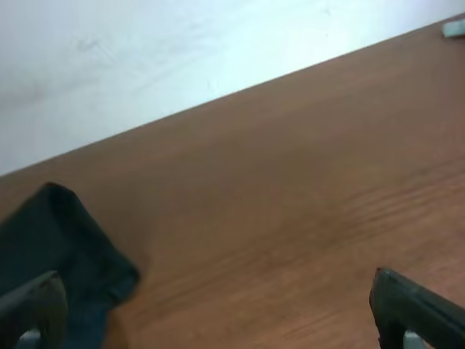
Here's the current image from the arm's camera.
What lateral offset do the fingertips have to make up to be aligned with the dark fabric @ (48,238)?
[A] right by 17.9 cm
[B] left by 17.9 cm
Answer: B
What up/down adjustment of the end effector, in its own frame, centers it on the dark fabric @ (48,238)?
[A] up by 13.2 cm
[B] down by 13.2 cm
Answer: B
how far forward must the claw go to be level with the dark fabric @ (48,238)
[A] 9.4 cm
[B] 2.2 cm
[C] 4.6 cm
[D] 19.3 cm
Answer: D
